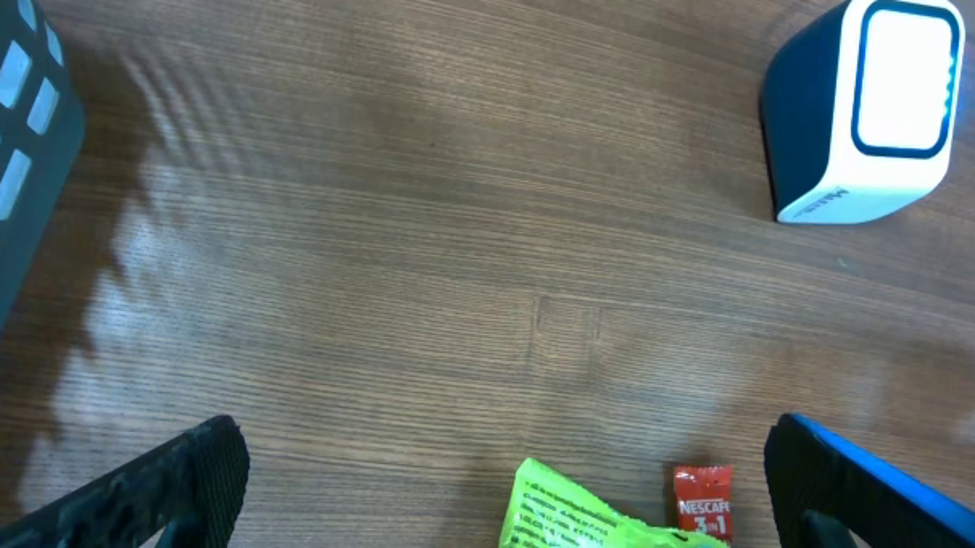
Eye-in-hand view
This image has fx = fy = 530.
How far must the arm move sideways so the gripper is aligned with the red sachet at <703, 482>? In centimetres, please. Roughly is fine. right by 11 cm
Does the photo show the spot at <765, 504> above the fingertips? no
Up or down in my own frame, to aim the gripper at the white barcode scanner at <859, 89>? up
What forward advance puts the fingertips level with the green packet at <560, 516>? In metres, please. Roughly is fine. approximately 0.10 m
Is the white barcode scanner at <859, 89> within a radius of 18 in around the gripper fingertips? yes
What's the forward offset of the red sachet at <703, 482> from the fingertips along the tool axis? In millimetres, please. approximately 134 mm
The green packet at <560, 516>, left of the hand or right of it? right
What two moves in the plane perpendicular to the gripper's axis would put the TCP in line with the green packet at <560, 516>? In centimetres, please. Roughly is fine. right by 2 cm and down by 14 cm
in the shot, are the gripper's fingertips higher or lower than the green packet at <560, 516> higher
